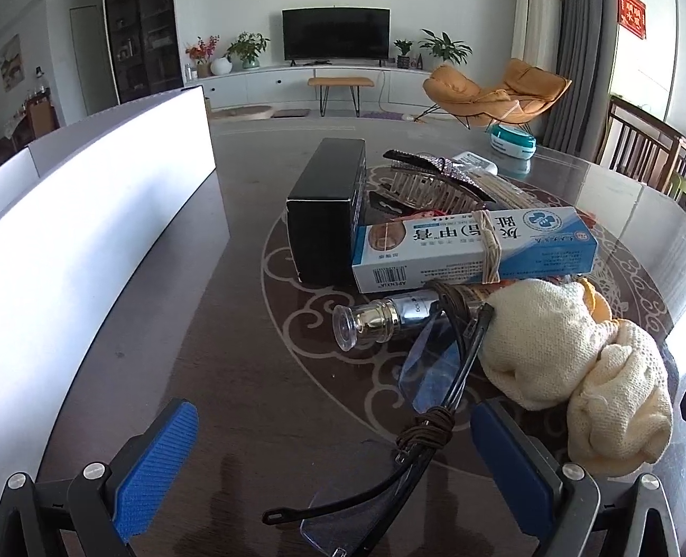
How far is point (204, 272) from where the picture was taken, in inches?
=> 8.4 inches
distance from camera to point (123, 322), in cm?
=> 17.7 centimeters
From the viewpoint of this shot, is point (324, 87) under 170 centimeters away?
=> No
